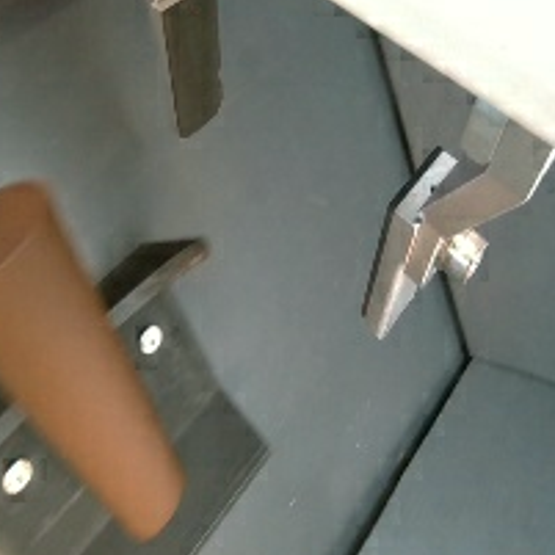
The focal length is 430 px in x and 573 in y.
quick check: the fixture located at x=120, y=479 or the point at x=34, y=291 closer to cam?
the point at x=34, y=291
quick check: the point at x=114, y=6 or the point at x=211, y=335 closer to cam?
the point at x=114, y=6
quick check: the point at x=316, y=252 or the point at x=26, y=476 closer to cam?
the point at x=26, y=476
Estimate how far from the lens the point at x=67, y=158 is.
20.7 centimeters
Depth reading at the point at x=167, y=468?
19.8 centimeters
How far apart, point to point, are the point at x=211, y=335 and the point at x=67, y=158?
10.6 centimeters
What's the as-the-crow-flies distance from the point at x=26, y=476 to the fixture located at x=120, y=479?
5.4 centimeters
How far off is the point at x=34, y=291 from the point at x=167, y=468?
11.2 centimeters
